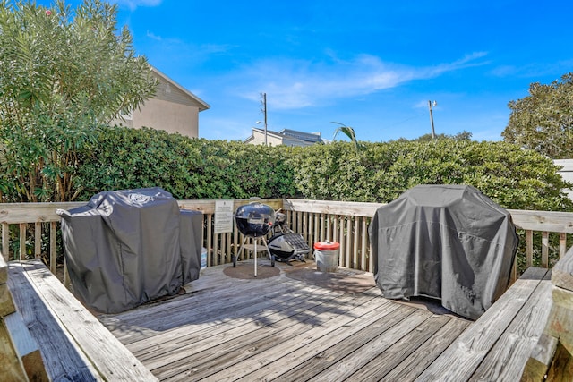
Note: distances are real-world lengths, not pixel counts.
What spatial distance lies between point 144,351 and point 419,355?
6.16ft

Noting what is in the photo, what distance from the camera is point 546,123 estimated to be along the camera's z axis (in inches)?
419

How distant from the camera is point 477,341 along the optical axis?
5.09 feet

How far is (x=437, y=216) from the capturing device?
282 cm

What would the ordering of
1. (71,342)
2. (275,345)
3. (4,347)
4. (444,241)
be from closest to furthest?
(4,347), (71,342), (275,345), (444,241)

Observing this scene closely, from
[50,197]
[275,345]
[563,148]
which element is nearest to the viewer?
[275,345]

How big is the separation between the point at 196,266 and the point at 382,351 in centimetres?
212

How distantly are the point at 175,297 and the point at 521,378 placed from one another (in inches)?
114

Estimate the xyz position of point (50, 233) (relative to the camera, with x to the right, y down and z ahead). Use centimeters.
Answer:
(-238, 43, 314)

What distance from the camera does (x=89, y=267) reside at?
2.61 meters

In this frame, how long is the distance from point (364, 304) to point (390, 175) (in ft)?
5.97

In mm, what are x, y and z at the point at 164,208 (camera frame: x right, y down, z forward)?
(-1190, 174, 3029)

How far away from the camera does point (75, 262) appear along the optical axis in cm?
261

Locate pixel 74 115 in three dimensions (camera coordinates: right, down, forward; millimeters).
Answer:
(-2264, -804, 3326)

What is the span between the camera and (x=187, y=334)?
7.87 ft

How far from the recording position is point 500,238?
2.52m

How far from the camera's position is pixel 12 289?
2082 mm

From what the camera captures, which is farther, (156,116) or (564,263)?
(156,116)

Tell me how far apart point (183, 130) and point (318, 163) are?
29.0 ft

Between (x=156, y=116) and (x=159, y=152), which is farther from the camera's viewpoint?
(x=156, y=116)

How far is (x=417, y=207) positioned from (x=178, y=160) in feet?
9.84

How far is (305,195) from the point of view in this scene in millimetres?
5309

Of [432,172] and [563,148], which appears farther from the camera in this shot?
[563,148]
